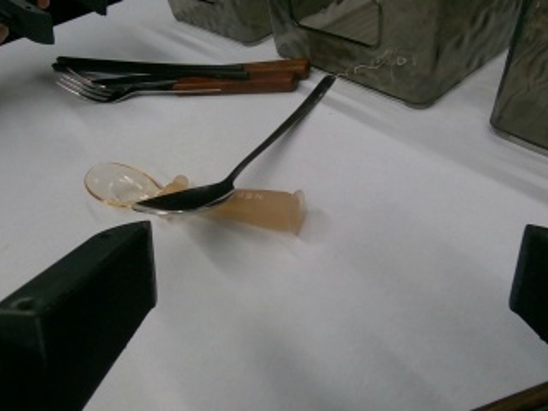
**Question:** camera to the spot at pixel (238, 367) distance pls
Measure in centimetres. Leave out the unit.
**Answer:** 14.1

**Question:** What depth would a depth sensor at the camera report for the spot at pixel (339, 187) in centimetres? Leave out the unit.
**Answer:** 19.5

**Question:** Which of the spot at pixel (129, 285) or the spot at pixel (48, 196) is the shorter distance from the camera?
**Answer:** spot at pixel (129, 285)

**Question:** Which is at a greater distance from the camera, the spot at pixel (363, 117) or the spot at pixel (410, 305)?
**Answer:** spot at pixel (363, 117)

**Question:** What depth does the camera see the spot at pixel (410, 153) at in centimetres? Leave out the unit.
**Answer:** 20.2

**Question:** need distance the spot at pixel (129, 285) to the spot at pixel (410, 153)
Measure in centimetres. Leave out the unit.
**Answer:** 16.8

